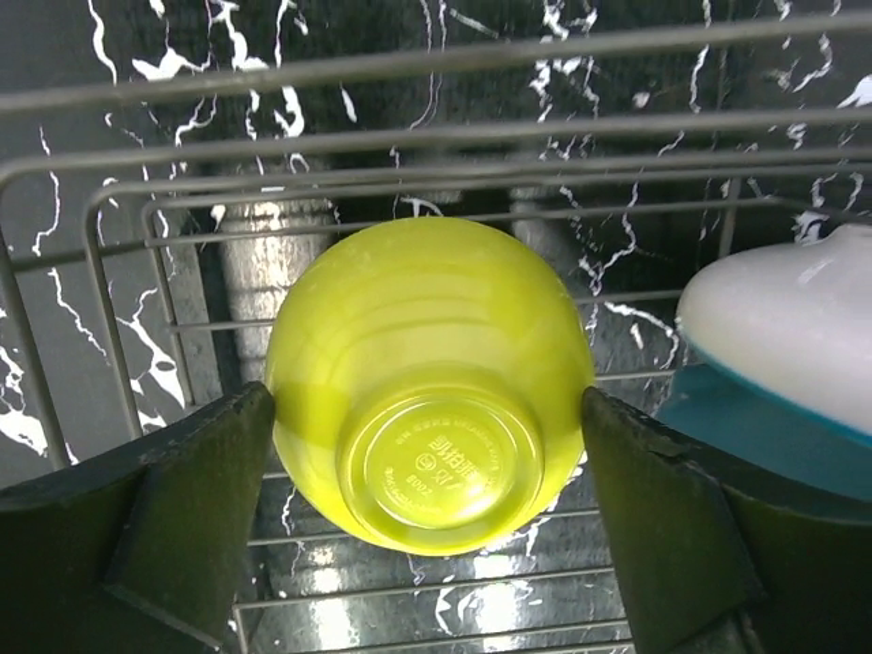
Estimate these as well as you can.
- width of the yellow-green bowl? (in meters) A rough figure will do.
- 0.08 m
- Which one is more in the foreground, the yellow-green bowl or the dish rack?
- the yellow-green bowl
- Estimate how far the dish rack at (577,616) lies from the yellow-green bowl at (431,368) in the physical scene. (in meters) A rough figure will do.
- 0.21 m
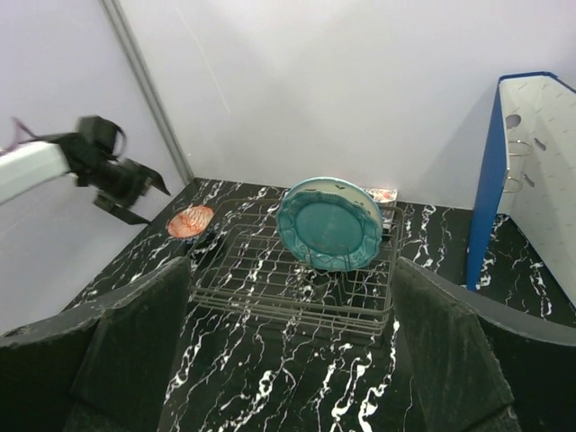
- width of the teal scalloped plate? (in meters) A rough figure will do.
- 0.20 m
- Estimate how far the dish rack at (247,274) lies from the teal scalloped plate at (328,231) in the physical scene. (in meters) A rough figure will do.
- 0.22 m
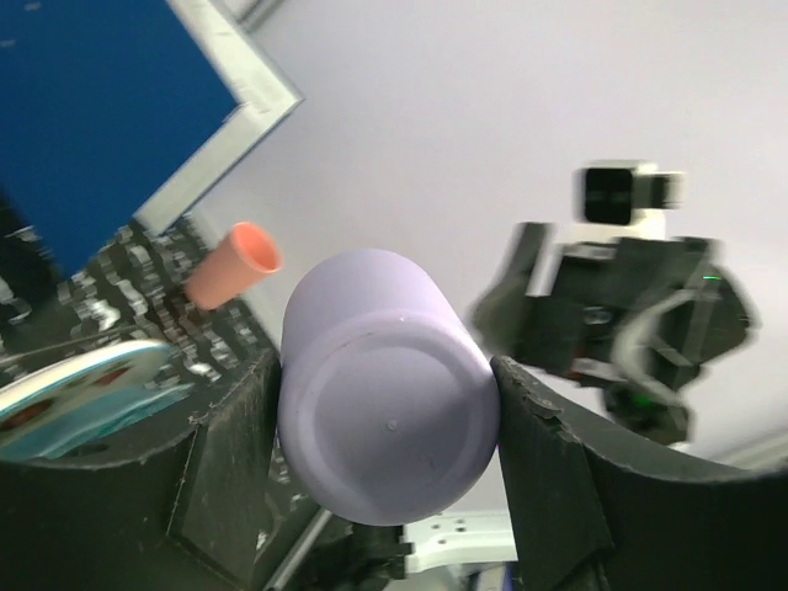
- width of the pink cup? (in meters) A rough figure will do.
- 0.07 m
